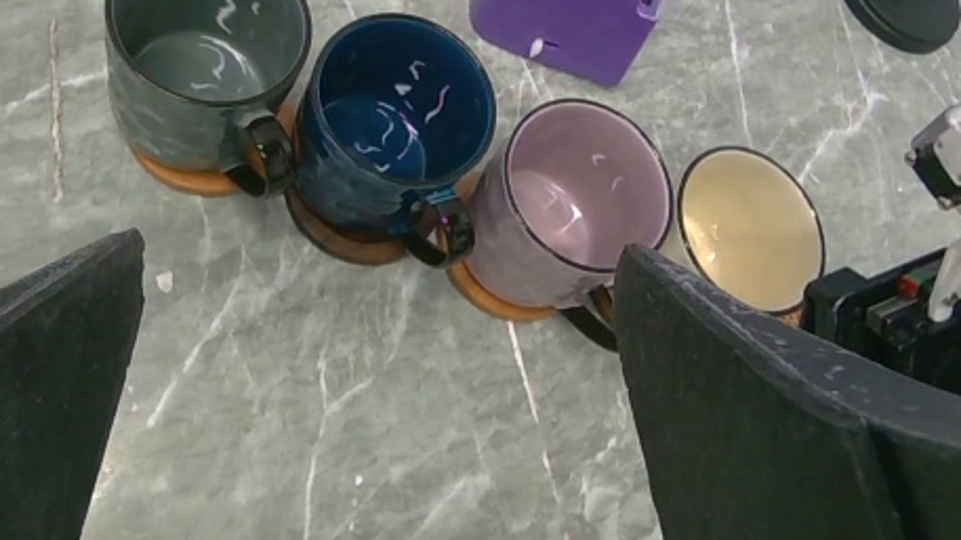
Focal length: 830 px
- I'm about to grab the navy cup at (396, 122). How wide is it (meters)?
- Roughly 0.087 meters.
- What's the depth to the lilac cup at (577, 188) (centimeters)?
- I'd say 45.3 centimeters.
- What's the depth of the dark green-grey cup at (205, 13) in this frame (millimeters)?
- Looks like 417 millimeters.
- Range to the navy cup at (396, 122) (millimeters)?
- It's roughly 447 millimeters from the lens.
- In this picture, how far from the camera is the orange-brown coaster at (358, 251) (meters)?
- Depth: 0.437 meters.
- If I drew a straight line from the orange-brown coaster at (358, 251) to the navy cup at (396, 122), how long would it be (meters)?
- Roughly 0.072 meters in a straight line.
